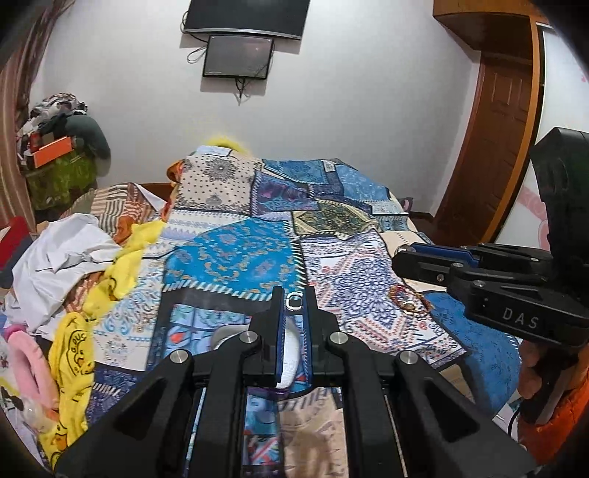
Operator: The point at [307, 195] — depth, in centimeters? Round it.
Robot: 76
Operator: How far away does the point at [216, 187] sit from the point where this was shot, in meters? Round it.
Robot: 0.61
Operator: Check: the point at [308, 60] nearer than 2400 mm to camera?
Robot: yes
